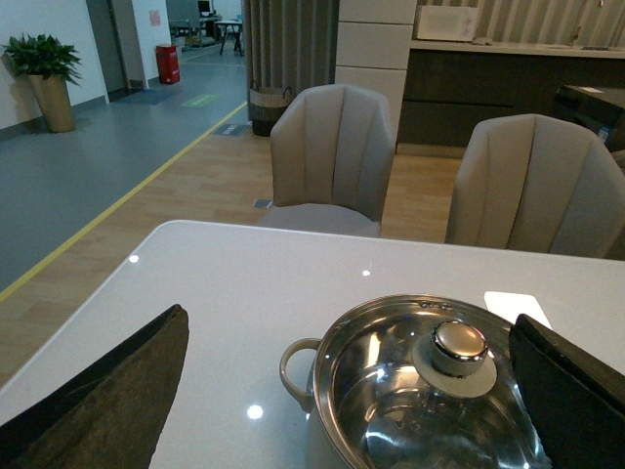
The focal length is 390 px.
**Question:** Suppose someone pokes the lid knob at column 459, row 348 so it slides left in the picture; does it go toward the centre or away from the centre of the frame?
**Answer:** toward the centre

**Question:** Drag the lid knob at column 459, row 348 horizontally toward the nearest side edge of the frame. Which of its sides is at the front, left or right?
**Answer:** right

